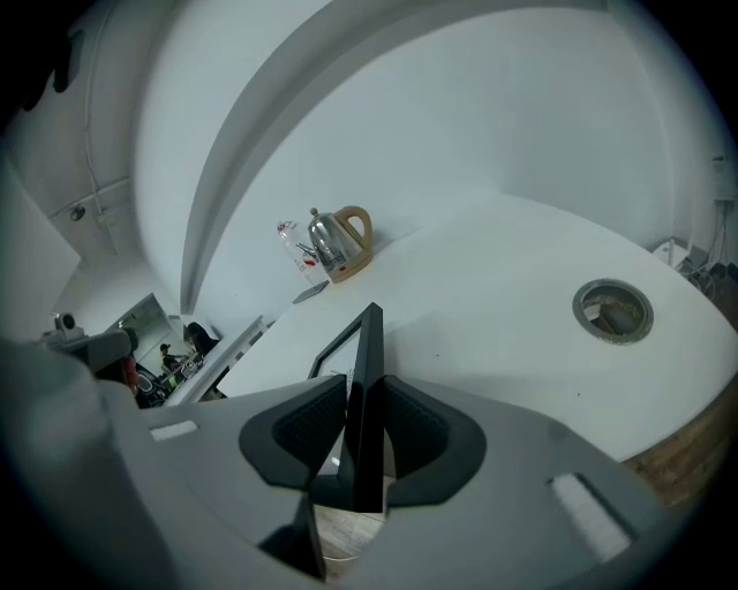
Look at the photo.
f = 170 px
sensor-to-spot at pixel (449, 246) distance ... 32.6 centimeters
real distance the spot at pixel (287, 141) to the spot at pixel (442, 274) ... 72.1 centimeters
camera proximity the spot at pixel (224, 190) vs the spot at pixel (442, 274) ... the spot at pixel (442, 274)
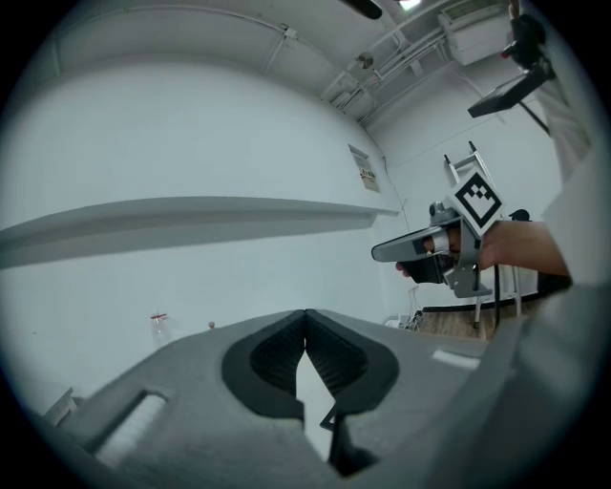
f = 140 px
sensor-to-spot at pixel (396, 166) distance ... 169.3 centimeters
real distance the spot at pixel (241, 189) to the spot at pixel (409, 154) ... 216.5 centimeters
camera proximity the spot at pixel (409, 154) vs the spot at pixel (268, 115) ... the spot at pixel (268, 115)
